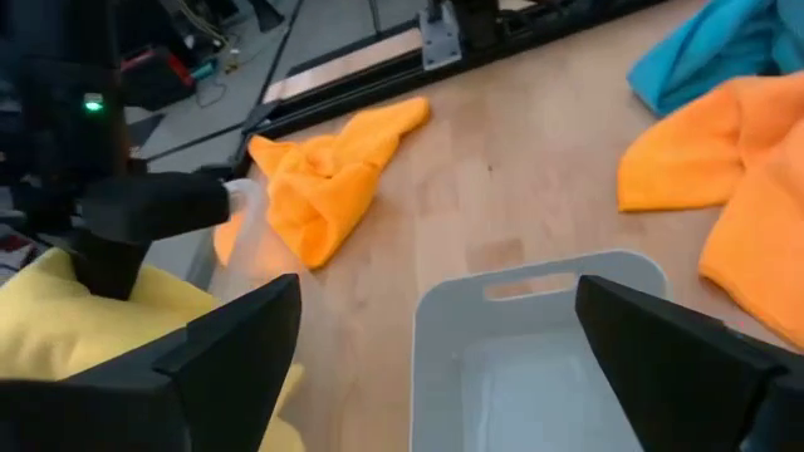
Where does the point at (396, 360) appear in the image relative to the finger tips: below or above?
below
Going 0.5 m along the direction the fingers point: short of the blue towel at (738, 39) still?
no
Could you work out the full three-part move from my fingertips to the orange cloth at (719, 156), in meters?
0.231 right, 0.003 up, 0.215 forward
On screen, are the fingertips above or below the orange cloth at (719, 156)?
below
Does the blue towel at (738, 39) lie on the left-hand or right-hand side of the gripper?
right
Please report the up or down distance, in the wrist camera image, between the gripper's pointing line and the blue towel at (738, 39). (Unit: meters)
0.090 up
